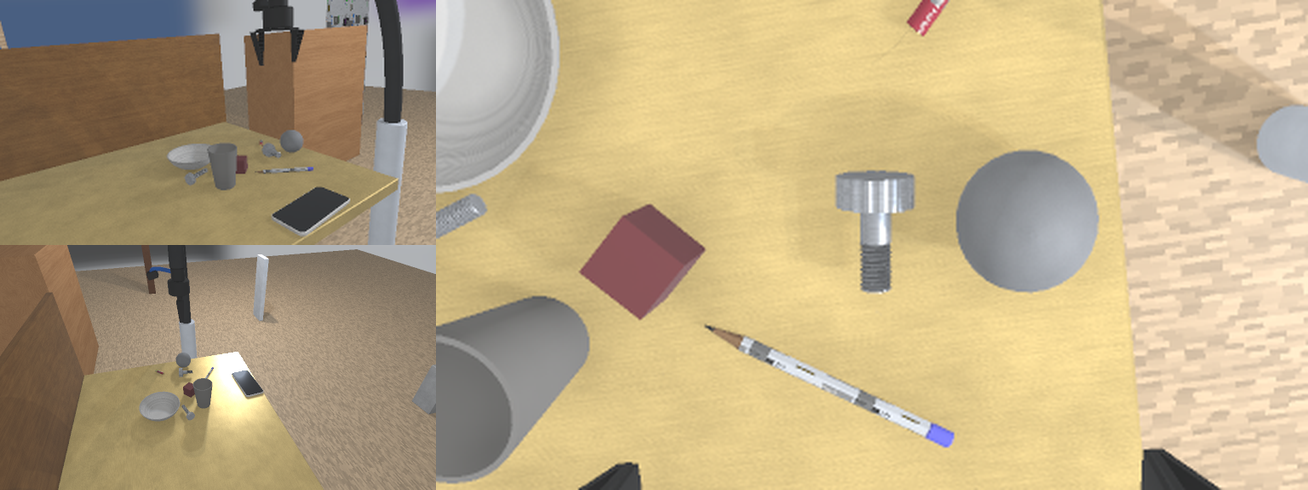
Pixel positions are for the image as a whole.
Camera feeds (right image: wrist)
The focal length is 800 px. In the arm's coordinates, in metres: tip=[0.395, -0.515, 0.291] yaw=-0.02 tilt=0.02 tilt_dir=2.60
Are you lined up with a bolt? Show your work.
Bolt: at (876, 218)
Where the gripper would land: (924, 231)
Error right in the picture ≈ -0.021 m
Error up in the picture ≈ 0.013 m
Picture right, in the arm's axes = (cos(yaw), sin(yaw)) = (cos(-0.02), sin(-0.02)) = (1.000, -0.020)
Picture up, in the arm's axes = (-sin(yaw), cos(yaw)) = (0.020, 1.000)
Move = error right * picture right + error up * picture up = -0.021 * (1.000, -0.020) + 0.013 * (0.020, 1.000) = (-0.021, 0.013) m
Goal = tip + move = (0.395, -0.515) + (-0.021, 0.013) = (0.374, -0.502) m
Length of the move = sqrt((-0.021)^2 + 0.013^2) = 0.025 m
Lined up (within 0.02 m)? 0.025 >= 0.02, so no
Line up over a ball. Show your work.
Ball: at (1027, 220)
Where the gripper would land: (924, 231)
Error right in the picture ≈ 0.048 m
Error up in the picture ≈ 0.016 m
Picture right, in the arm's axes = (cos(yaw), sin(yaw)) = (cos(-0.02), sin(-0.02)) = (1.000, -0.020)
Picture up, in the arm's axes = (-sin(yaw), cos(yaw)) = (0.020, 1.000)
Move = error right * picture right + error up * picture up = 0.048 * (1.000, -0.020) + 0.016 * (0.020, 1.000) = (0.048, 0.015) m
Goal = tip + move = (0.395, -0.515) + (0.048, 0.015) = (0.443, -0.500) m
Length of the move = sqrt(0.048^2 + 0.015^2) = 0.050 m
Already lined up (within 0.02 m)? 0.050 >= 0.02, so no
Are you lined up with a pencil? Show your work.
Pencil: at (837, 386)
Where the gripper would land: (924, 231)
Error right in the picture ≈ -0.048 m
Error up in the picture ≈ -0.082 m
Picture right, in the arm's axes = (cos(yaw), sin(yaw)) = (cos(-0.02), sin(-0.02)) = (1.000, -0.020)
Picture up, in the arm's axes = (-sin(yaw), cos(yaw)) = (0.020, 1.000)
Move = error right * picture right + error up * picture up = -0.048 * (1.000, -0.020) + (-0.082) * (0.020, 1.000) = (-0.050, -0.081) m
Goal = tip + move = (0.395, -0.515) + (-0.050, -0.081) = (0.345, -0.596) m
Length of the move = sqrt((-0.050)^2 + (-0.081)^2) = 0.095 m
Lined up (within 0.02 m)? 0.095 >= 0.02, so no
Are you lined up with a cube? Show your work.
Cube: at (641, 261)
Where the gripper would land: (924, 231)
Error right in the picture ≈ -0.134 m
Error up in the picture ≈ -0.003 m
Picture right, in the arm's axes = (cos(yaw), sin(yaw)) = (cos(-0.02), sin(-0.02)) = (1.000, -0.020)
Picture up, in the arm's axes = (-sin(yaw), cos(yaw)) = (0.020, 1.000)
Move = error right * picture right + error up * picture up = -0.134 * (1.000, -0.020) + (-0.003) * (0.020, 1.000) = (-0.134, 0.000) m
Goal = tip + move = (0.395, -0.515) + (-0.134, 0.000) = (0.261, -0.515) m
Length of the move = sqrt((-0.134)^2 + 0.000^2) = 0.134 m
Lined up (within 0.02 m)? 0.134 >= 0.02, so no
